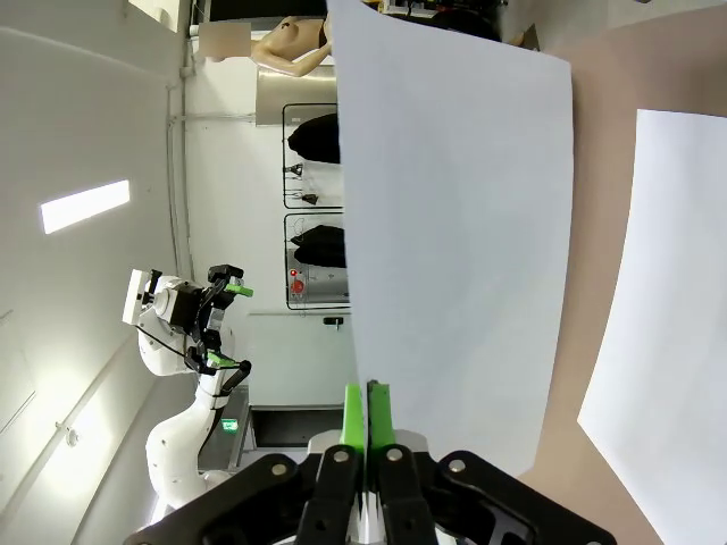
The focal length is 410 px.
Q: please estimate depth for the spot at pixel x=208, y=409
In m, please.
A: roughly 0.76m
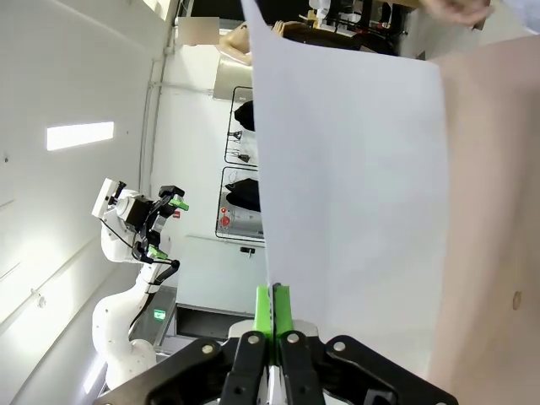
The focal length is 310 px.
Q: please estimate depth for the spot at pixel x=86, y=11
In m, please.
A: roughly 1.88m
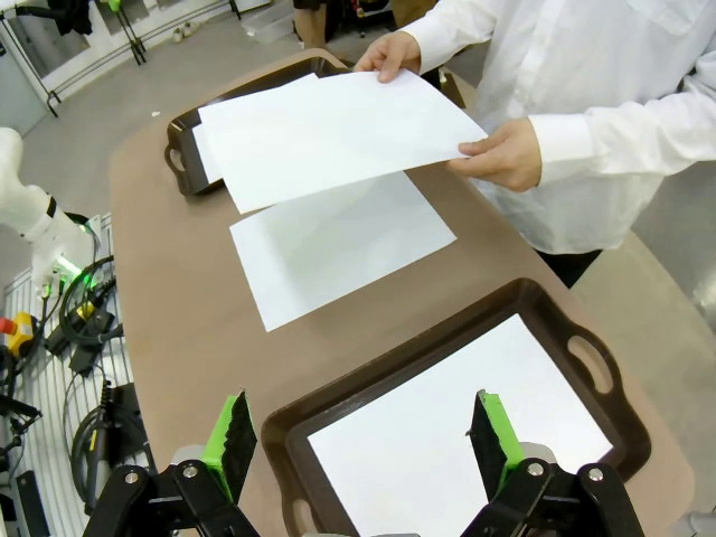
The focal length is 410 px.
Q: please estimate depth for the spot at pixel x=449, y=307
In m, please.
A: roughly 0.51m
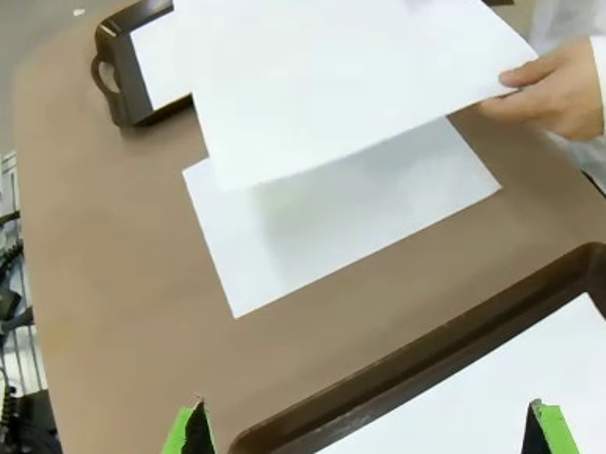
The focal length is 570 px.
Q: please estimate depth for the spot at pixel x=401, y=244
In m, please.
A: roughly 0.54m
